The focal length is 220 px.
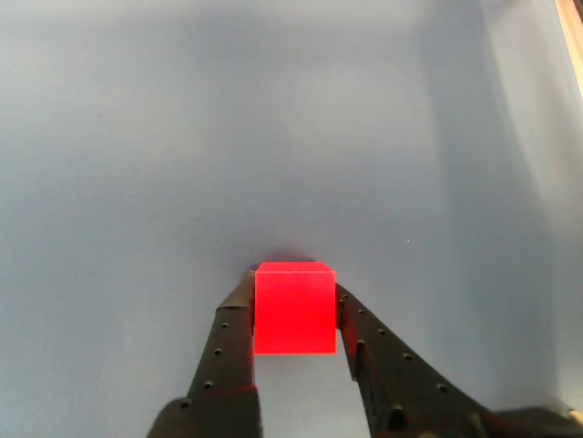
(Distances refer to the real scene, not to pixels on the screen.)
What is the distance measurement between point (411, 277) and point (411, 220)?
39mm

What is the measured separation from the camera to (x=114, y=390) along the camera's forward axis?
4.92 inches

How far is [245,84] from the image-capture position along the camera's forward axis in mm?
153

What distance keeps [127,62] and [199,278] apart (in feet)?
0.479

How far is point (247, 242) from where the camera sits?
144 mm

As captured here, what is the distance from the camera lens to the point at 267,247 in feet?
0.475

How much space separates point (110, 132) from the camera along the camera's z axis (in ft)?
0.454

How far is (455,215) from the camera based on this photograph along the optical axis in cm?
16.2

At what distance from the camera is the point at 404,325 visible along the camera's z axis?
0.147 metres

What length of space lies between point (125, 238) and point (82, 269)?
1.11 inches

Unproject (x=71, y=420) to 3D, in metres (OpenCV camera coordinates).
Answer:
(-0.117, 0.110, 0.119)

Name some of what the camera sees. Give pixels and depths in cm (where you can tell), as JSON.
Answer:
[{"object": "red cube", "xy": [293, 311]}, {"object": "plain grey mat", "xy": [138, 137], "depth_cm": 14.0}]

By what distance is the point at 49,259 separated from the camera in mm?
127

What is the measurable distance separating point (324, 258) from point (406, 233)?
61 millimetres

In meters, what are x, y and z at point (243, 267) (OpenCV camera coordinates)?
(-0.026, 0.031, 0.142)
